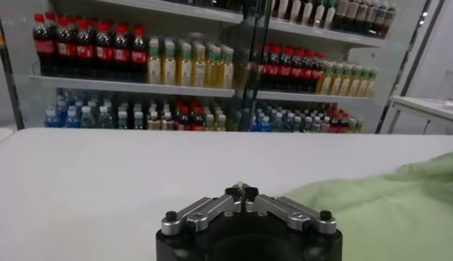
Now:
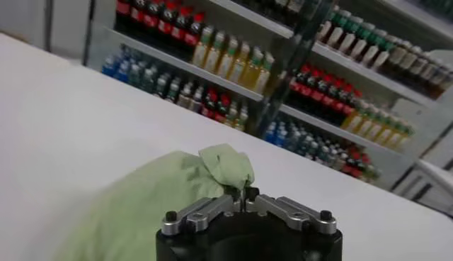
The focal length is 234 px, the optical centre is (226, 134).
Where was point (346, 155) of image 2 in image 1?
[328, 117]
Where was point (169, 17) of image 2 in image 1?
[106, 40]
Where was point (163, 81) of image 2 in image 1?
[124, 113]
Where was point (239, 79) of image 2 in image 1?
[205, 82]
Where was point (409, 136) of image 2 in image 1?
[374, 79]
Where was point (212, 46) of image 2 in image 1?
[165, 56]
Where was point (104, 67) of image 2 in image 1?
[47, 122]
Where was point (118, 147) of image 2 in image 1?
[152, 222]
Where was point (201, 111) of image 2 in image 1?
[176, 129]
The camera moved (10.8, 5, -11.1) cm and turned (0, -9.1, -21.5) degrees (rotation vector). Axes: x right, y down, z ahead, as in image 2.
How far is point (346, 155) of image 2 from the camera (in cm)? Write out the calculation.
Match in image 1: (328, 117)
Lens distortion: small
Without the rotation = (328, 117) rotated by (0, 9.1, 21.5) degrees = (374, 165)
Disparity in x = 374 - 346 = 28 px
Pixels from centre = 374 - 226 = 148 px
Depth = (focal length * move right - pixels from centre * move ahead) / disparity = (234 * 10.8 - 148 * (-11.1)) / 28 = (2527.2 - (-1642.8)) / 28 = 4170 / 28 = 148.9 cm
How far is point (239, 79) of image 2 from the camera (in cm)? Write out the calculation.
Match in image 1: (205, 82)
Lens distortion: small
Without the rotation = (205, 82) rotated by (0, 9.1, 21.5) degrees = (262, 85)
Disparity in x = 262 - 239 = 23 px
Pixels from centre = 262 - 226 = 36 px
Depth = (focal length * move right - pixels from centre * move ahead) / disparity = (234 * 10.8 - 36 * (-11.1)) / 23 = (2527.2 - (-399.6)) / 23 = 2926.8 / 23 = 127.3 cm
